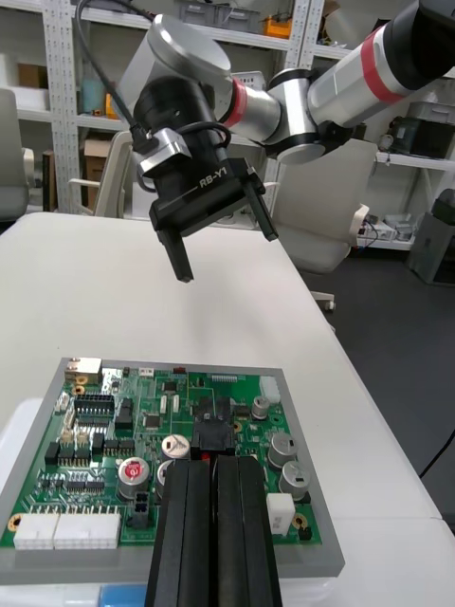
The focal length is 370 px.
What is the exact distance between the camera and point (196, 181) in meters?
0.372

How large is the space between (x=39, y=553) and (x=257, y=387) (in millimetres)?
184

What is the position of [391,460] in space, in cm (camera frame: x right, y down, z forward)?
(20.9, 19.8, 46.0)

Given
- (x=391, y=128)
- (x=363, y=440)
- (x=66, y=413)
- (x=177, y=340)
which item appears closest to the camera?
(x=66, y=413)

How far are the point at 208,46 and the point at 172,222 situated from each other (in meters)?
0.198

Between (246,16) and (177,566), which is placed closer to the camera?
(177,566)

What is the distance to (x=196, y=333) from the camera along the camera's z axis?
63.8cm

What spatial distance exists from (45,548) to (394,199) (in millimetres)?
3909

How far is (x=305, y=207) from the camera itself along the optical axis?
6.412 ft

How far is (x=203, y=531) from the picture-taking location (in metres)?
0.081

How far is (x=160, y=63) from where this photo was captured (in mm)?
368

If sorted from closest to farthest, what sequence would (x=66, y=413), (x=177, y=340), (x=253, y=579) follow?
1. (x=253, y=579)
2. (x=66, y=413)
3. (x=177, y=340)

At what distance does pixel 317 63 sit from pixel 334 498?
3.167 m

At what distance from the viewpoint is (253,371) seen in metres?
0.330

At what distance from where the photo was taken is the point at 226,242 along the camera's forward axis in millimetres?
1040

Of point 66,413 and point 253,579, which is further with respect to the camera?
point 66,413

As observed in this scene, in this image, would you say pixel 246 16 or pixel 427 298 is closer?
pixel 246 16

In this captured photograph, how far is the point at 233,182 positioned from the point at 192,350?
309 mm

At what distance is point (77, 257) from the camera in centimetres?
83.3

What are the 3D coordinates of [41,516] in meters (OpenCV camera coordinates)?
(-0.095, 0.112, 0.191)

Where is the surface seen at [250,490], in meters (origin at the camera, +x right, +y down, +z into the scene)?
(0.007, 0.047, 0.091)

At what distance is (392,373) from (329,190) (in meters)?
1.008

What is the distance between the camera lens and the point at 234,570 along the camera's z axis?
0.240ft
